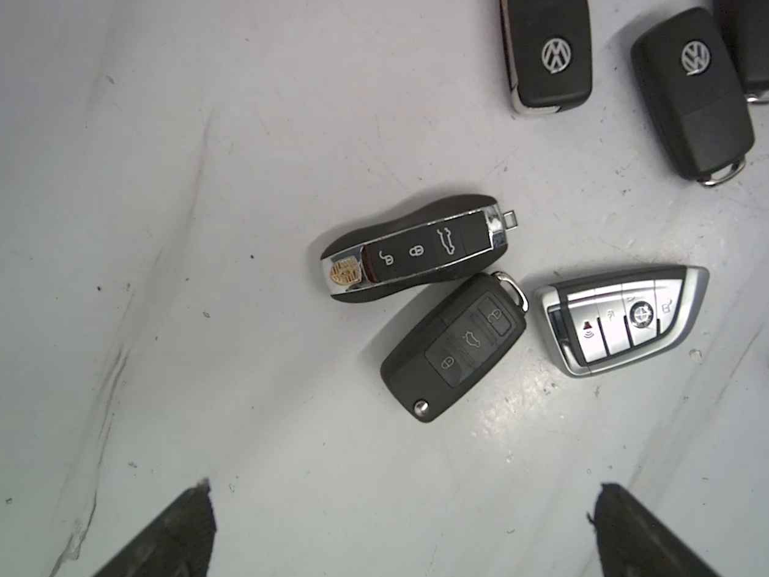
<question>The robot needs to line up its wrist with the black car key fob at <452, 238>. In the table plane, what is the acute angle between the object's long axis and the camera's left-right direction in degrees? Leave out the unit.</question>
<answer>13</answer>
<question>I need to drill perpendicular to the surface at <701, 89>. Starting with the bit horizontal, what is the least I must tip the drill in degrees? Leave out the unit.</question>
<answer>89</answer>
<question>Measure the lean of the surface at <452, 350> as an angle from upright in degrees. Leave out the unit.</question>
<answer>84</answer>
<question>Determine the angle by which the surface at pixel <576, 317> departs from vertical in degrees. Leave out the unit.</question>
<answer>89</answer>
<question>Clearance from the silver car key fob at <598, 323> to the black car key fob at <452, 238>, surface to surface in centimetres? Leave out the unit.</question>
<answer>2.5</answer>
